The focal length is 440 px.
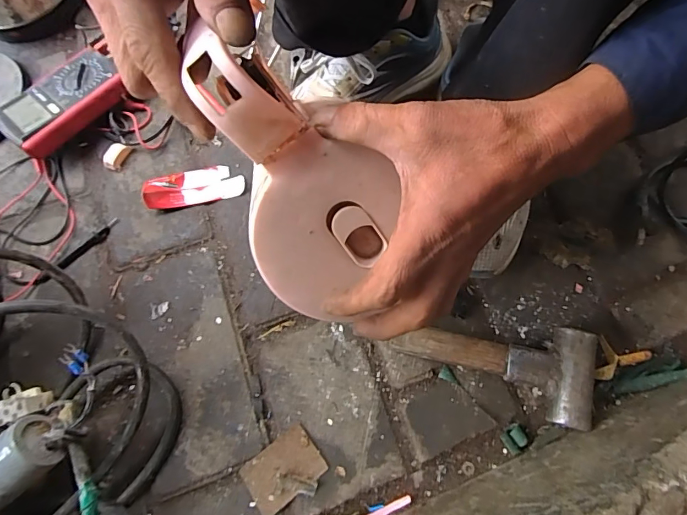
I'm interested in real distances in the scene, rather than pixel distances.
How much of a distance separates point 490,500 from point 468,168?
287 mm

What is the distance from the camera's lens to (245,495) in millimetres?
461

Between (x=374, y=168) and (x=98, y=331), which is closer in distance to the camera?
(x=374, y=168)

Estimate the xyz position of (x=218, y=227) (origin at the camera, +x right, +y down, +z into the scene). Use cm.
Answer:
(-14.2, -3.8, 53.2)

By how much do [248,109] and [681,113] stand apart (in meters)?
0.235

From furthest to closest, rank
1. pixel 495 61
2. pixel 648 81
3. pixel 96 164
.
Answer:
1. pixel 96 164
2. pixel 495 61
3. pixel 648 81

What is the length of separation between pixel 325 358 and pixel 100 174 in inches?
14.28

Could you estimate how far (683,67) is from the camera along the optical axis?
19.3cm

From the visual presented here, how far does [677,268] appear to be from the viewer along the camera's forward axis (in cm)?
44.3

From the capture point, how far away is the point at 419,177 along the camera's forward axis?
224 mm

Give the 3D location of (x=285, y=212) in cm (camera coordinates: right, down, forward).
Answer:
(-3.2, -2.8, 25.7)

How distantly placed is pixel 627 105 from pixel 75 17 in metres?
0.723

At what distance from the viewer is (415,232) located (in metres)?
0.225

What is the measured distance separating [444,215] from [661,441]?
26.1 centimetres

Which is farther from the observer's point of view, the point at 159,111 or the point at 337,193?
the point at 159,111

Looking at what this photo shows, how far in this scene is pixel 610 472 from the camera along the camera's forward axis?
0.307 meters

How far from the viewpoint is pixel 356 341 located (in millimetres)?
480

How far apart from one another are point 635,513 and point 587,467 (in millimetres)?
69

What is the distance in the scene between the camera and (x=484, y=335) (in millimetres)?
462

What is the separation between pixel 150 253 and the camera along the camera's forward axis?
535 millimetres

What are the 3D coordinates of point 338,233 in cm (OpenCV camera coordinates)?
(-0.1, -1.6, 27.1)

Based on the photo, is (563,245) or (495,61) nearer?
(495,61)

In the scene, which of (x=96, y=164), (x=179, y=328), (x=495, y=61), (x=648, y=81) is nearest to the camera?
(x=648, y=81)
